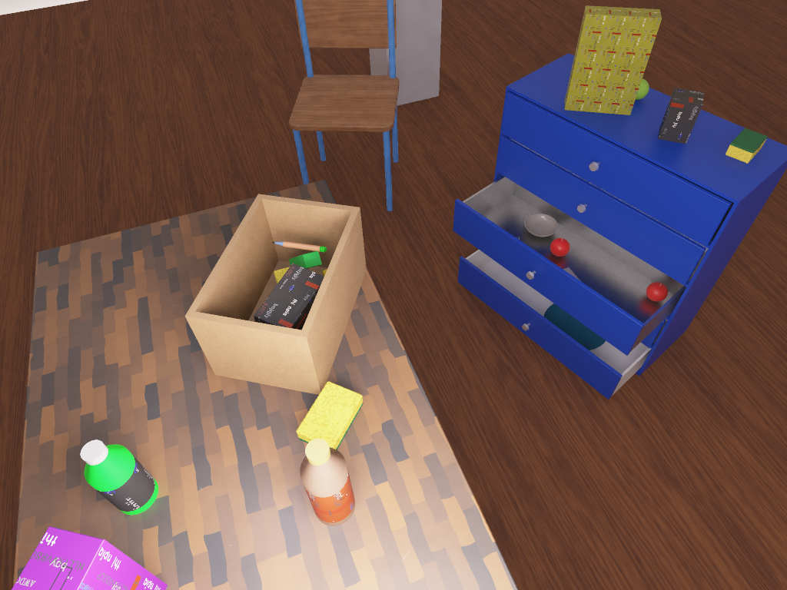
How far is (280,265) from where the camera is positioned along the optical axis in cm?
115.7

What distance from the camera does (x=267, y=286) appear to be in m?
1.121

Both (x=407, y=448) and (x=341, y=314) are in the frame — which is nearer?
(x=407, y=448)

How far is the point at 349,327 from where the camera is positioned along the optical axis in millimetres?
1050

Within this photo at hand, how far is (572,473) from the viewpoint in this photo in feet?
5.822

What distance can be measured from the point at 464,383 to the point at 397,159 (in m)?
1.349

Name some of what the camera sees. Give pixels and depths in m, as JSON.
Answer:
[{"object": "sponge", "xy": [330, 415], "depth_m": 0.901}]

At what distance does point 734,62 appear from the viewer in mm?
3405

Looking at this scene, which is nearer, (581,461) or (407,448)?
(407,448)

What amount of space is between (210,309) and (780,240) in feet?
8.221

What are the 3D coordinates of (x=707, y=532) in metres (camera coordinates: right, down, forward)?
(0.932, 0.706, 1.646)

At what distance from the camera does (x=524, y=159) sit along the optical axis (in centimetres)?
185.9

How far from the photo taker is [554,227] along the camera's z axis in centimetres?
200.8

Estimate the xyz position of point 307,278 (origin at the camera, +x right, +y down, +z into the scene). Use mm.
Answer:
(-148, -28, 956)

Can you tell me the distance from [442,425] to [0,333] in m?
1.796

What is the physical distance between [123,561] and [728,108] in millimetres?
3535

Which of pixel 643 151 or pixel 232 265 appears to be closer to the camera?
pixel 232 265

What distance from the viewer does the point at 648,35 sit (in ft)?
4.806
